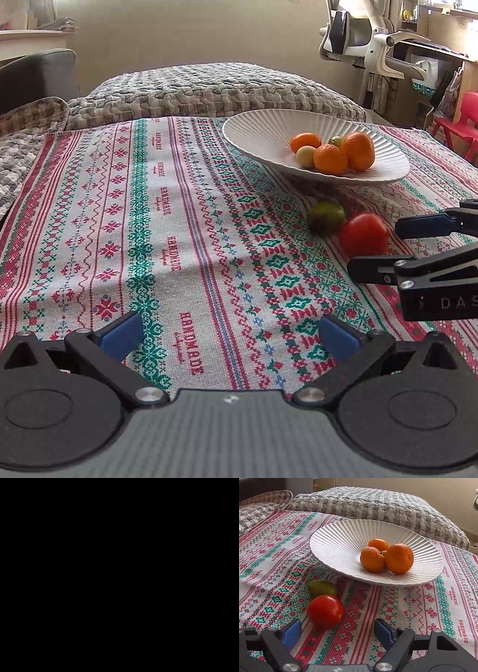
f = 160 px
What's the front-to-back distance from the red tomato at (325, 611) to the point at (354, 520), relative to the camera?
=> around 17.1 cm
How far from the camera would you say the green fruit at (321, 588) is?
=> around 17.3 cm
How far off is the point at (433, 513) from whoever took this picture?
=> around 42.1 cm
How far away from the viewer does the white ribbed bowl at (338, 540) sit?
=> around 27.0 cm
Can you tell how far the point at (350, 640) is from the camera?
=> around 14.6 cm
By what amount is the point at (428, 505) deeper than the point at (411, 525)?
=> around 14.8 cm
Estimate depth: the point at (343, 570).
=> around 18.6 cm
